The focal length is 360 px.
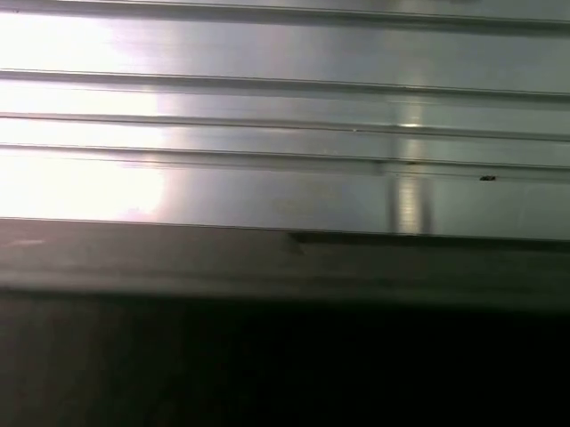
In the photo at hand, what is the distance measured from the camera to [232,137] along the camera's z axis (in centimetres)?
19.8

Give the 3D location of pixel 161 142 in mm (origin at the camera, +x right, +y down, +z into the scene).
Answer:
(-68, -42, 198)

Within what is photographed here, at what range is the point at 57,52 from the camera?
0.191m

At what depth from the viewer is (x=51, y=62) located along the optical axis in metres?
0.191

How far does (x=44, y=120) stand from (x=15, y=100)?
0.018 metres

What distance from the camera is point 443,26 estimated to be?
0.628 feet

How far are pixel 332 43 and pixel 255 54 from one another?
42 millimetres

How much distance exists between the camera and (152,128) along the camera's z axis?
0.648 ft

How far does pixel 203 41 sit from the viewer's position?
0.190m

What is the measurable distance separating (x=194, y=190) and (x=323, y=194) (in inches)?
2.90

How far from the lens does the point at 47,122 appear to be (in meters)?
0.196

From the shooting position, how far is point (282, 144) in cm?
19.9

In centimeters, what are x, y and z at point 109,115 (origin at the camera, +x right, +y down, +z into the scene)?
(-9.7, -5.7, 19.6)

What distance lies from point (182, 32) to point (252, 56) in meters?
0.040

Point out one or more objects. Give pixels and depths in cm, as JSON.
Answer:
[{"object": "slatted table", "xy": [268, 116], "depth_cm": 19.7}]
